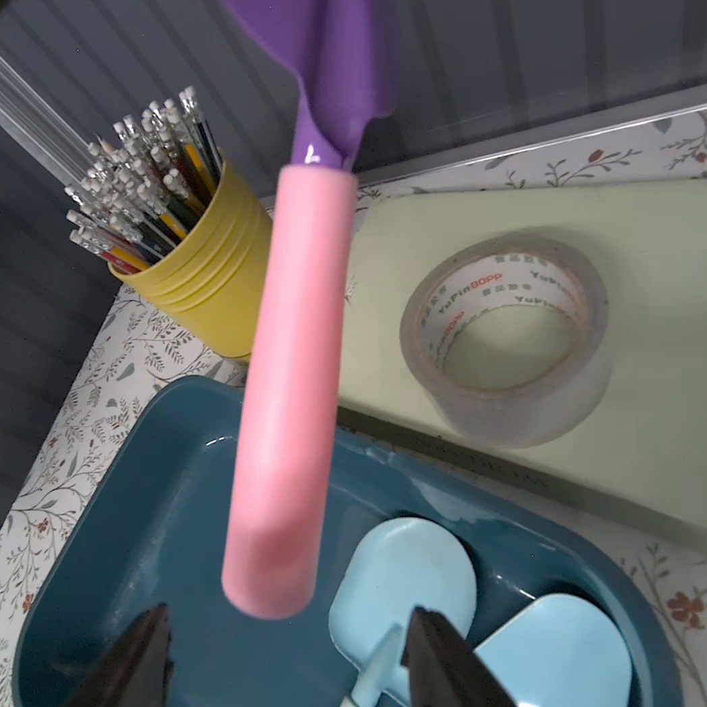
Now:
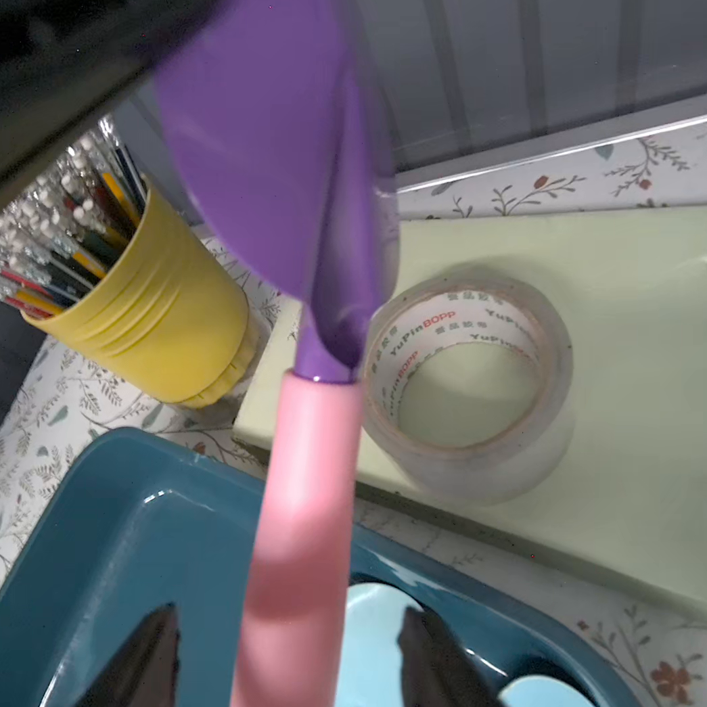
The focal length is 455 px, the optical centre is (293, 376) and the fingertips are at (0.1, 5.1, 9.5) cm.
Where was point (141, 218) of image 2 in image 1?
[217, 186]
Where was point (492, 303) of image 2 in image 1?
[536, 265]
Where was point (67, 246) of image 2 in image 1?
[157, 208]
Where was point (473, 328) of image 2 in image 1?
[518, 290]
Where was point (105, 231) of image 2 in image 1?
[187, 196]
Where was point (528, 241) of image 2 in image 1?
[576, 211]
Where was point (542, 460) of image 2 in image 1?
[576, 408]
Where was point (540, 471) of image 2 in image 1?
[573, 418]
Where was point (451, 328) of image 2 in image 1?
[497, 290]
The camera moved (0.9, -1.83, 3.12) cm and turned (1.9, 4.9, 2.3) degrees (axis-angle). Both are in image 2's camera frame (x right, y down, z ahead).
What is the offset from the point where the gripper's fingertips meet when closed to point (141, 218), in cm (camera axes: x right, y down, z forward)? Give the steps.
In image 1: (217, 186)
Lens distortion: small
Without the rotation = (217, 186) rotated by (-1.9, -4.9, -2.3) degrees = (170, 204)
Shift in x = 170 - 141 = 29 px
Pixels from centre = 170 - 293 = -123 px
Depth = (focal length * move right - pixels from centre * move ahead) / shift = (455 * 0.9 - (-123) * 3.12) / 29 = (409.5 - (-383.76)) / 29 = 793.26 / 29 = 27.4 cm
Right of the camera: about -9.1 cm
Down from the camera: about -8.9 cm
Offset = (right, down, depth) - fingertips = (-9.1, -8.9, 27.4) - (0.1, 5.1, 9.5) = (-9.2, -14.0, 17.9) cm
Between the fingers? no
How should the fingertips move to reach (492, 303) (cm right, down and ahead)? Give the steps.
In image 1: (536, 265)
Lens distortion: small, but non-square pixels can throw off triangulation
Depth by eye: about 22.4 cm
Right of the camera: about 9.8 cm
Down from the camera: about -3.4 cm
Offset = (right, down, depth) - fingertips = (9.8, -3.4, 22.4) - (0.1, 5.1, 9.5) = (9.7, -8.5, 12.9) cm
Between the fingers? no
